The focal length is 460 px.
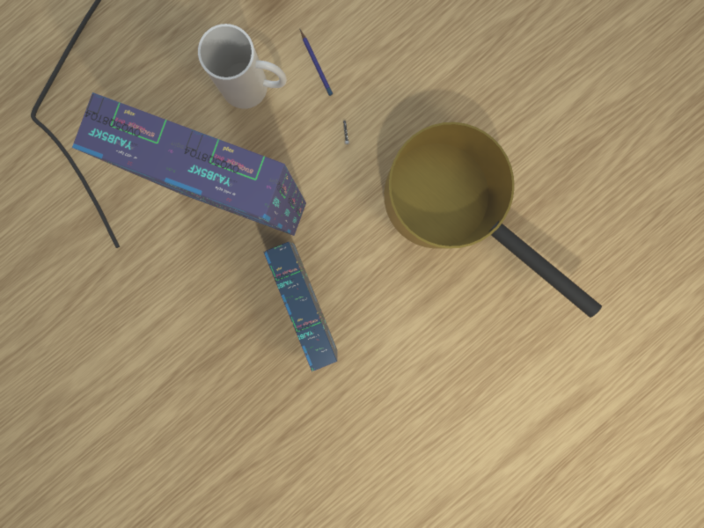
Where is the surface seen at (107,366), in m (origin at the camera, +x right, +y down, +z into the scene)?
(-0.371, 0.156, 0.703)

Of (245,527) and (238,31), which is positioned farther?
(245,527)

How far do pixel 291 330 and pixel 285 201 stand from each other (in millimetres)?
266

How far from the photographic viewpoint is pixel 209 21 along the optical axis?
0.705 meters

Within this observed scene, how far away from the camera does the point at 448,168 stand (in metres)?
0.712

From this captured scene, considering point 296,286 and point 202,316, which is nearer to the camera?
point 296,286

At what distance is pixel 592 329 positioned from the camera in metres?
0.724

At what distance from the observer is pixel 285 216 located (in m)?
0.550

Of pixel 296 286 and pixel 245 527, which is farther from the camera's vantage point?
pixel 245 527

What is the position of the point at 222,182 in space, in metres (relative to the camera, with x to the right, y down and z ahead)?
(-0.119, -0.075, 0.424)

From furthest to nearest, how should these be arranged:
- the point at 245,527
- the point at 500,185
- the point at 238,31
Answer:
the point at 245,527 → the point at 500,185 → the point at 238,31

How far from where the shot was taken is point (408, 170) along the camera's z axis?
27.98 inches

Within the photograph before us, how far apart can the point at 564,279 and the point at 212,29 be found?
559mm

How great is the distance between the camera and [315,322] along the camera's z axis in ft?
2.056

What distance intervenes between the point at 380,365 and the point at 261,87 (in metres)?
0.453

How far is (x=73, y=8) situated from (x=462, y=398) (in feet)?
2.757

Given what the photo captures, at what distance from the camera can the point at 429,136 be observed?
66.7 cm

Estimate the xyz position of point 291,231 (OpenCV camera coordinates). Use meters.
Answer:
(-0.086, -0.046, 0.660)

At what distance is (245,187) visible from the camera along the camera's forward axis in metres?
0.425

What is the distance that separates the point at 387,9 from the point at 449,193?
299 mm

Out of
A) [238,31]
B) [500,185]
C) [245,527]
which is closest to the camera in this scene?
[238,31]

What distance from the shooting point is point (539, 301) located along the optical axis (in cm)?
72.1

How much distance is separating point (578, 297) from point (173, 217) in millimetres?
587
